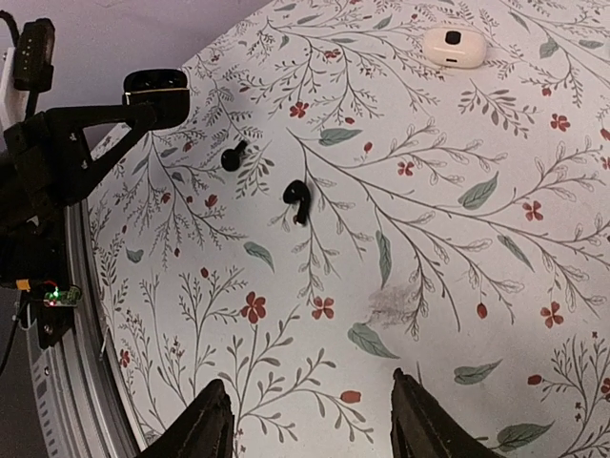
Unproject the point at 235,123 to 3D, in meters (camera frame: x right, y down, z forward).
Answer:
(-0.065, -0.095, 0.283)

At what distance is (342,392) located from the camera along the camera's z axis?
6.38 inches

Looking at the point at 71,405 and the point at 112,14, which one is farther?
the point at 112,14

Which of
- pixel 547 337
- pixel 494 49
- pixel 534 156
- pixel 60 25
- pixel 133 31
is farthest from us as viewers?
pixel 133 31

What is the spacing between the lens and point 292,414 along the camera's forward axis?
16.5cm

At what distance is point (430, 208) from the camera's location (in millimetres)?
188

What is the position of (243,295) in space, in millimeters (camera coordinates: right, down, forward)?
(-41, 44, 208)

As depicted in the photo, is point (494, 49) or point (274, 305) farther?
point (494, 49)

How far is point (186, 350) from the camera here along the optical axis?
206 mm

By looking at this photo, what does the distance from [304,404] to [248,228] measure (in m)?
0.12

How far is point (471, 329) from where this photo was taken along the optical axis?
0.498 feet

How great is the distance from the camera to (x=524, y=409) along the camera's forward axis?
0.12 metres

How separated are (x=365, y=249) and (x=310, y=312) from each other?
5.0 centimetres

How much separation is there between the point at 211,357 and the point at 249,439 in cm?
6.0

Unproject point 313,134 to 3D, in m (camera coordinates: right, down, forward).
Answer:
(0.005, -0.072, 0.245)

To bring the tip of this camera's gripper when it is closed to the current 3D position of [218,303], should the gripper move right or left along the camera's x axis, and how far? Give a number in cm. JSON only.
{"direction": "left", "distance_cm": 6.1}

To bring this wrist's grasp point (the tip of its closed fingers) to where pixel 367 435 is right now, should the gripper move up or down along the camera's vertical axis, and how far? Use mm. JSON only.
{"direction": "down", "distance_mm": 58}

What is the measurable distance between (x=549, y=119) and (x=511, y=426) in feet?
0.65

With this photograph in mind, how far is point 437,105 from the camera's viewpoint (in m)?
0.22

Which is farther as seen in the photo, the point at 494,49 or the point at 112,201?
the point at 112,201

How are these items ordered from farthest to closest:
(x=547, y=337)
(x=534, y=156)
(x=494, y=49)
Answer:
1. (x=494, y=49)
2. (x=534, y=156)
3. (x=547, y=337)

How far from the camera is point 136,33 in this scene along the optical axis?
0.38 meters

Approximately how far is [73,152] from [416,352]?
0.24m

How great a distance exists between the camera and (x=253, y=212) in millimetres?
233

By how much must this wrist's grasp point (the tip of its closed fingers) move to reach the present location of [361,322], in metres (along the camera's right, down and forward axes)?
(0.029, 0.000, 0.082)

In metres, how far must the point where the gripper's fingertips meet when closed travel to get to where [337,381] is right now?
0.08

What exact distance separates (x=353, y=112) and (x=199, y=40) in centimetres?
35.1
